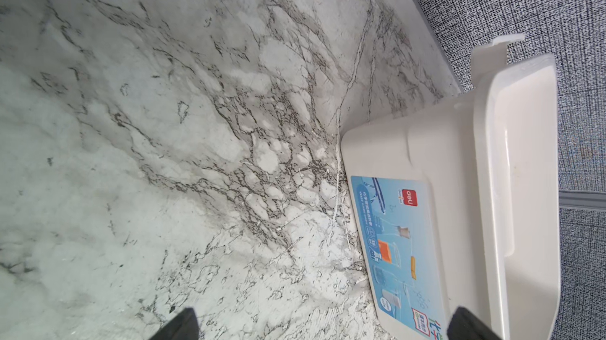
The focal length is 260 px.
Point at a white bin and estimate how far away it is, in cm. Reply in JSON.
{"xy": [450, 172], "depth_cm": 20.3}
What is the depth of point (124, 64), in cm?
18.2
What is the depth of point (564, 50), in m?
0.45
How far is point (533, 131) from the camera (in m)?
0.33
